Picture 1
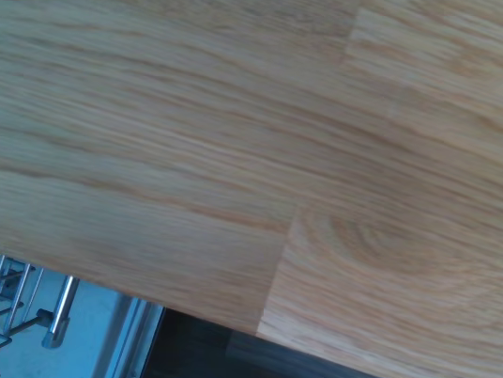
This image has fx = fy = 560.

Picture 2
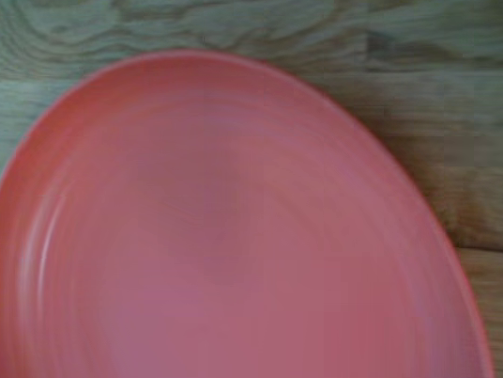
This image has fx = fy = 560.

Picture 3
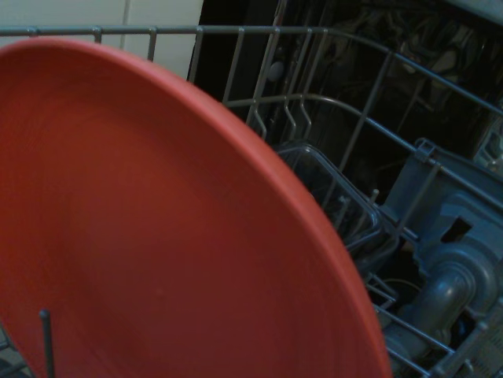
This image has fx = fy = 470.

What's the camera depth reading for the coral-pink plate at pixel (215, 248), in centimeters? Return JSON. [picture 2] {"answer_cm": 20.3}
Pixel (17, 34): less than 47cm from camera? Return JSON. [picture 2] {"answer": true}
